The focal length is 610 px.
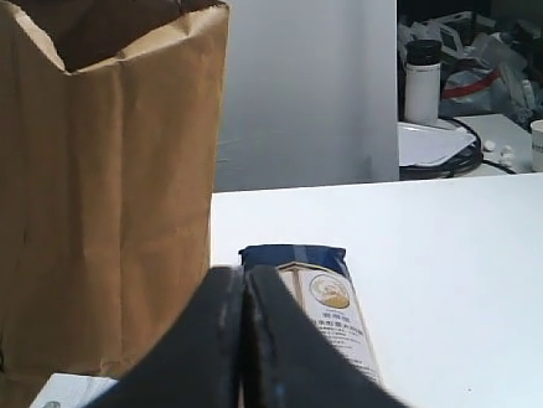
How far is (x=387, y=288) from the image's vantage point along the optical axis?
1.707ft

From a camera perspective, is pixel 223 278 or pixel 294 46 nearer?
pixel 223 278

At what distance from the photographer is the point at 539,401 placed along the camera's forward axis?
0.406 meters

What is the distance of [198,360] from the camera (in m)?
0.081

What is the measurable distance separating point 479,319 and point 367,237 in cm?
14.5

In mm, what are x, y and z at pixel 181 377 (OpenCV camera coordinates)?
(-11, 21, 76)

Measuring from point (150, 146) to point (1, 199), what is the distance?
0.087m

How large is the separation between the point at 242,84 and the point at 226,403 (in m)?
0.845

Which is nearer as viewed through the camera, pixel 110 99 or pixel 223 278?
pixel 223 278

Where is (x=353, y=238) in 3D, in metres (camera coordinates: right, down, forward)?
(0.079, 0.033, 0.601)

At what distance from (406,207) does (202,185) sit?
34.3 centimetres

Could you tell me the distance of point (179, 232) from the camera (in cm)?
36.4

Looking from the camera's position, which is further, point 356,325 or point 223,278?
point 356,325

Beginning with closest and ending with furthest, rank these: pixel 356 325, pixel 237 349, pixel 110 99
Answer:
pixel 237 349 < pixel 110 99 < pixel 356 325

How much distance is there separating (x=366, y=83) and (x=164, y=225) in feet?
1.952

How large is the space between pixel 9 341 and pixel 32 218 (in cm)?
7.4

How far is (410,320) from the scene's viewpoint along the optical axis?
1.579 feet

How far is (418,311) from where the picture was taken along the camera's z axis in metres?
0.491

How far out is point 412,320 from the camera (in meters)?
0.481

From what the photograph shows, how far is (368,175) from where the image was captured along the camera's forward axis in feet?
3.053

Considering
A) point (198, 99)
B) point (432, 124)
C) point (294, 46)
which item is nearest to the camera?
point (198, 99)

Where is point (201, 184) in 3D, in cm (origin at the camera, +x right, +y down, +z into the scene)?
(-4.2, -1.2, 36.7)

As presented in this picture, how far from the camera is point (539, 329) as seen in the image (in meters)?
0.469
